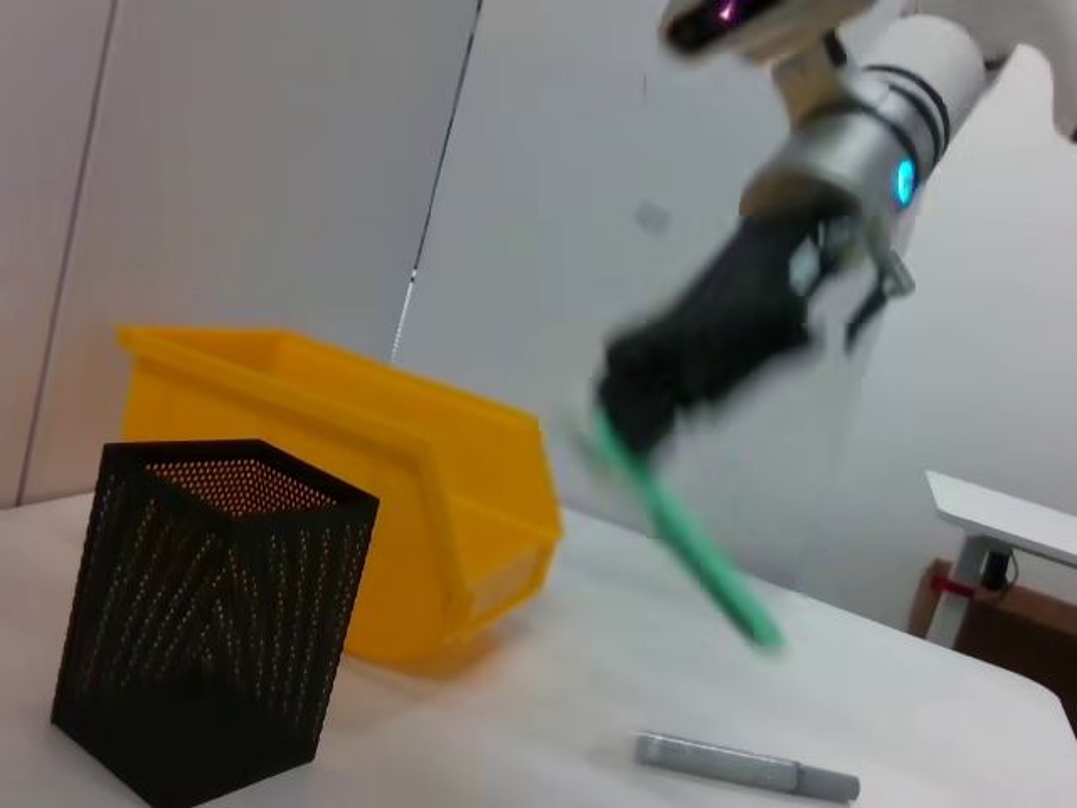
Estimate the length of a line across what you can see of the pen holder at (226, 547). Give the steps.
True size: about 9.6 cm
Opposite edges: (74, 597), (341, 651)
Apparent size = sqrt((341 - 74)^2 + (651 - 597)^2) = 272 px
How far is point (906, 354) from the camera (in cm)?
242.7
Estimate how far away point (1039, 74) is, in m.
2.28
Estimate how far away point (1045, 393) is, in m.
2.35
